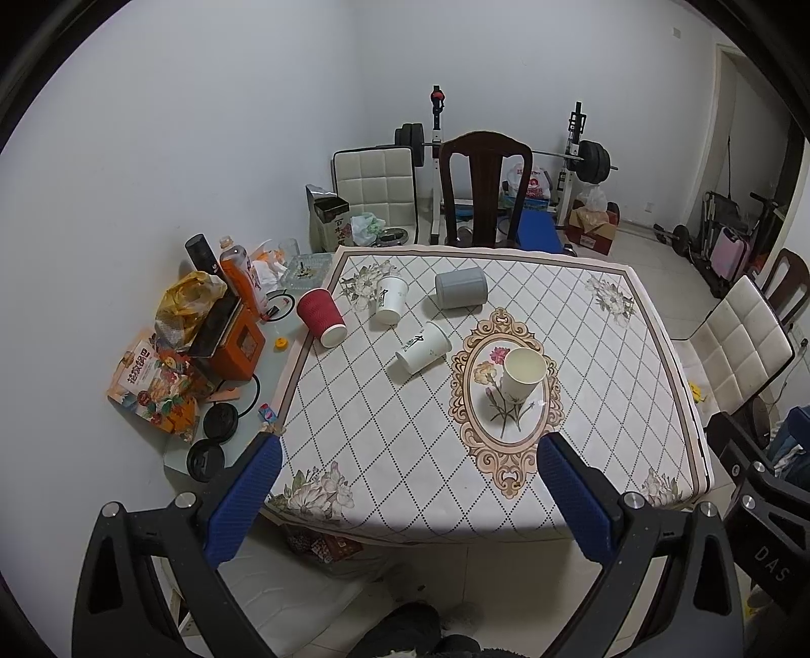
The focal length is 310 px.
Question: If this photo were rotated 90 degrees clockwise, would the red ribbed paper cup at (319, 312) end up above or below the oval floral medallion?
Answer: above

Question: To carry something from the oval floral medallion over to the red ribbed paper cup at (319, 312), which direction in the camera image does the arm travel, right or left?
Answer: left

